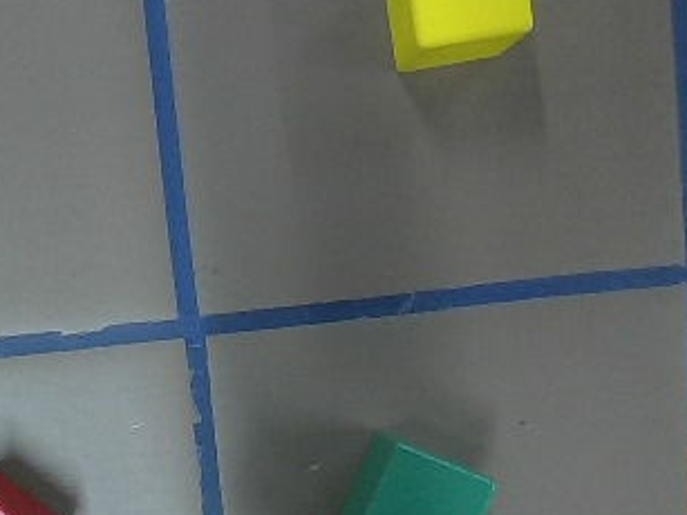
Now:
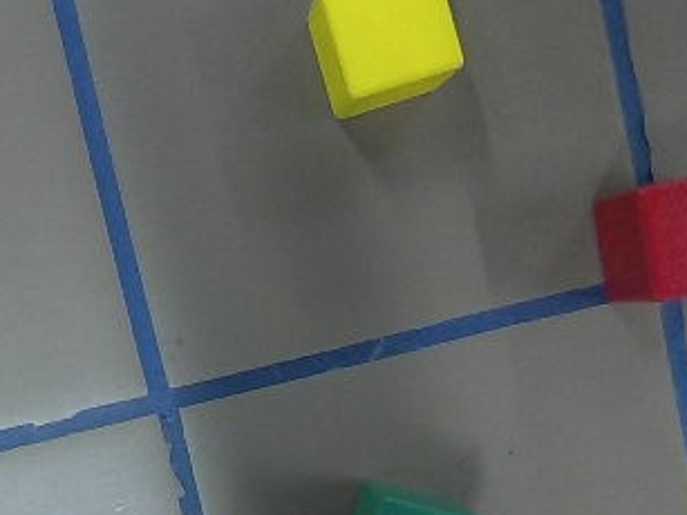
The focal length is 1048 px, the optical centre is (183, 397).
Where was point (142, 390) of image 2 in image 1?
[172, 313]
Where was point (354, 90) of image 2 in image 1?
[423, 39]
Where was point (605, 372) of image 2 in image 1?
[625, 355]
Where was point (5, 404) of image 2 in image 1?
[36, 308]
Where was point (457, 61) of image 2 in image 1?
[527, 25]
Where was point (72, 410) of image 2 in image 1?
[101, 324]
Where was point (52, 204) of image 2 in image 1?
[109, 118]
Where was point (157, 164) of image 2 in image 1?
[217, 91]
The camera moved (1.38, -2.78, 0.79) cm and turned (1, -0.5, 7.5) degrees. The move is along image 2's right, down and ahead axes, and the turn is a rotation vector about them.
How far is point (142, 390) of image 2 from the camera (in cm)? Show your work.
Match in image 1: (172, 313)
Lens distortion: small
Corrected for the turn = (172, 313) rotated by (-1, 0.5, -7.5) degrees = (171, 333)
Disparity in y = 333 − 390 = -57 px
Pixels from centre = 333 − 397 = -64 px
Depth = (focal length × move down − pixels from centre × move ahead) ÷ disparity = (1048 × (-2.78) − (-64) × 0.79) ÷ (-57) = (-2913.44 − (-50.56)) ÷ (-57) = -2862.88 ÷ (-57) = 50.2 cm
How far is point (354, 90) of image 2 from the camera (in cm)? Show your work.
Match in image 1: (423, 39)
Lens distortion: small
Corrected for the turn = (423, 39) rotated by (-1, 0.5, -7.5) degrees = (384, 30)
Disparity in y = 30 − 90 = -60 px
Pixels from centre = 30 − 397 = -367 px
Depth = (focal length × move down − pixels from centre × move ahead) ÷ disparity = (1048 × (-2.78) − (-367) × 0.79) ÷ (-60) = (-2913.44 − (-289.93)) ÷ (-60) = -2623.51 ÷ (-60) = 43.7 cm
